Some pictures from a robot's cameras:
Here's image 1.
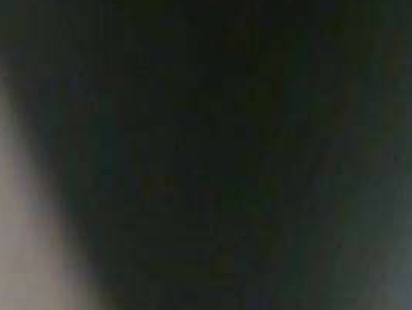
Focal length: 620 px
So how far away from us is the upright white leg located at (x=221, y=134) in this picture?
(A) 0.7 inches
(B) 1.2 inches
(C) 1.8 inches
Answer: C
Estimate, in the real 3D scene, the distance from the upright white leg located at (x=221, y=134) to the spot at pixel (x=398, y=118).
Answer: 0.6 inches
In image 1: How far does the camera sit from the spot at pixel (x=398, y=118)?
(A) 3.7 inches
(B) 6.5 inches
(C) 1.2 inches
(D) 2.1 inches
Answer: D
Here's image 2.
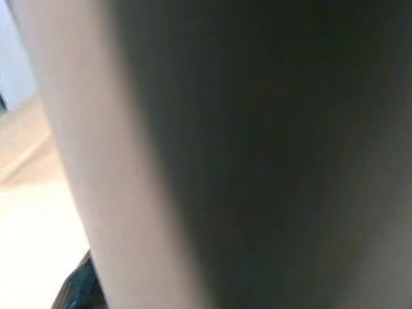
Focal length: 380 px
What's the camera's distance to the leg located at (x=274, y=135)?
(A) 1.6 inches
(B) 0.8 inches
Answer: A
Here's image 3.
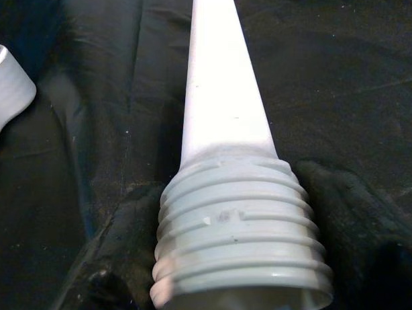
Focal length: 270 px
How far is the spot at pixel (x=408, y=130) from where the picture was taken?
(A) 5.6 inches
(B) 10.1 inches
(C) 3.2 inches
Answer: A
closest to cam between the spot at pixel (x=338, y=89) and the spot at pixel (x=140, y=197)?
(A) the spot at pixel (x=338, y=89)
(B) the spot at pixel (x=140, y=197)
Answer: B
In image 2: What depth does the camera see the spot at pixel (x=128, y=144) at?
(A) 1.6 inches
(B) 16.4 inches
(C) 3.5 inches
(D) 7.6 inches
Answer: A
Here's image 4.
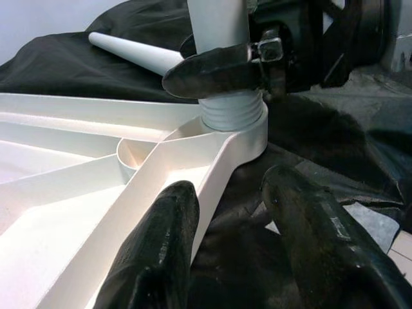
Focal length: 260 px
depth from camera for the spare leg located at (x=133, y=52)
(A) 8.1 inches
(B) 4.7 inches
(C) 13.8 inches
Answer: C
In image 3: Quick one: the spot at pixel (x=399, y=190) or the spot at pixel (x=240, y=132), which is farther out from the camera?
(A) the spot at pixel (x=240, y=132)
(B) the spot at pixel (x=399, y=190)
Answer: B
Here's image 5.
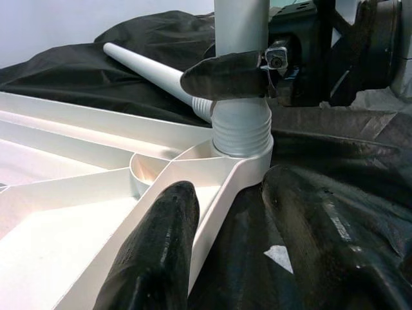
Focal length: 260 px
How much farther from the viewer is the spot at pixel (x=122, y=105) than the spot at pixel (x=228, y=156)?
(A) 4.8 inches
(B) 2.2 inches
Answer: A
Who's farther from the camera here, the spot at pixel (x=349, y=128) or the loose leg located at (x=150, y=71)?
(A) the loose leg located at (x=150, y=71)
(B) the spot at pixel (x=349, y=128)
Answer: A
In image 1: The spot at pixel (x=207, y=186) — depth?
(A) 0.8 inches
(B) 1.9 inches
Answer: B
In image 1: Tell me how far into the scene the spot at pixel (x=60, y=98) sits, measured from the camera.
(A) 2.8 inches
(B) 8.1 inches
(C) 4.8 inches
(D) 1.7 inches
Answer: D
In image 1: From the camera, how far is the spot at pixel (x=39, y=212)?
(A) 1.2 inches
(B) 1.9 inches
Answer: B
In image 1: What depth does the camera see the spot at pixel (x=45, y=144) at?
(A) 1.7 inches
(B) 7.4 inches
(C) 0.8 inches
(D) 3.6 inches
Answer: A
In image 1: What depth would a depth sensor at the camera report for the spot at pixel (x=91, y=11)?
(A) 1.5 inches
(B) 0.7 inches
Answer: A
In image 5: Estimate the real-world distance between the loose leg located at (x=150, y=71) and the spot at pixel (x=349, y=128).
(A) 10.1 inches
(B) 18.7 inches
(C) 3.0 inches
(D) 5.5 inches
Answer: A
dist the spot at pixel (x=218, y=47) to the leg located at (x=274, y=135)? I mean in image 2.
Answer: 0.4 inches
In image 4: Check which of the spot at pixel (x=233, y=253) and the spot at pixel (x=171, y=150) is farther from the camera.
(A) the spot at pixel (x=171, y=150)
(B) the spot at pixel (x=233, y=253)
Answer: A
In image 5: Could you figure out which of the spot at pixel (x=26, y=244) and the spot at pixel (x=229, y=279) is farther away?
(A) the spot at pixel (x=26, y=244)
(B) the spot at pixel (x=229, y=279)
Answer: A
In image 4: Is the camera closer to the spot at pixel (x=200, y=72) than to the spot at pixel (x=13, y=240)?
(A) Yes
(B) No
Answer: A
